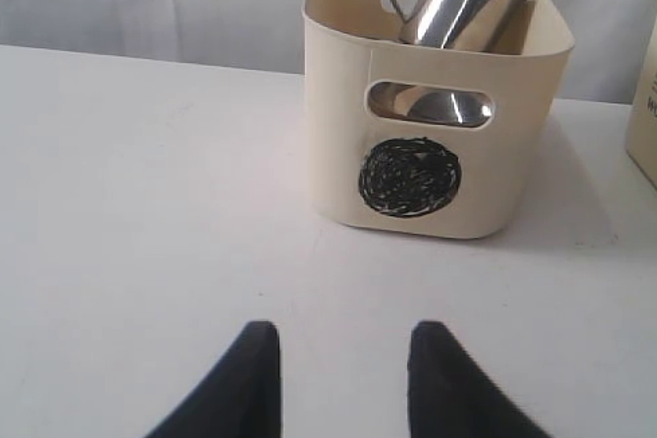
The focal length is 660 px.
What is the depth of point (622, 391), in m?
0.36
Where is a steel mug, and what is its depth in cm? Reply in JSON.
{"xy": [462, 12], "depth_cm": 53.1}
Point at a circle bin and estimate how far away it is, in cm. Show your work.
Pixel: (390, 173)
Edges: (305, 82), (547, 111)
Size in the image = √((547 − 305)² + (111 − 82)²) = 244 px
Physical size ≈ 15.7 cm
Depth = focal length × physical size / size in the image = 660 × 15.7 / 244 = 42.5 cm
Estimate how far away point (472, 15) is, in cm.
53.0
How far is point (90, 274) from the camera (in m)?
0.41
